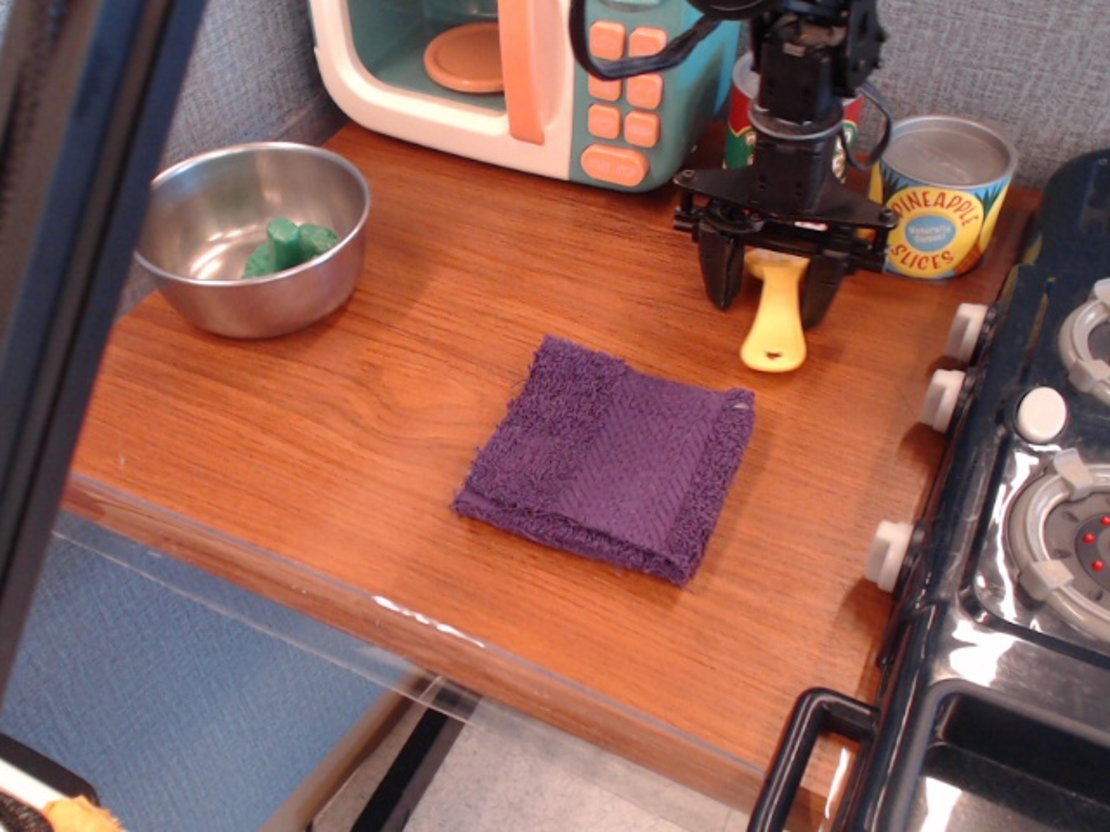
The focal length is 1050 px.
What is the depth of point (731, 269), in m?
0.521
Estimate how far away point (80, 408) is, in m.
0.180
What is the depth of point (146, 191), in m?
0.174
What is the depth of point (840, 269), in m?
0.482
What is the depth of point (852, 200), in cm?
48.1
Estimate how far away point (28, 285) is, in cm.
16.2
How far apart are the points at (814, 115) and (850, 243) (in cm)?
6.9
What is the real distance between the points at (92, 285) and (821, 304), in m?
0.385
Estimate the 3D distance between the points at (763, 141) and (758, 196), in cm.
2.8
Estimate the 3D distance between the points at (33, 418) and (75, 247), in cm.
2.9
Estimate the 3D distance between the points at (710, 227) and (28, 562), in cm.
37.2
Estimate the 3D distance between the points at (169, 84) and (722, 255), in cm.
36.4
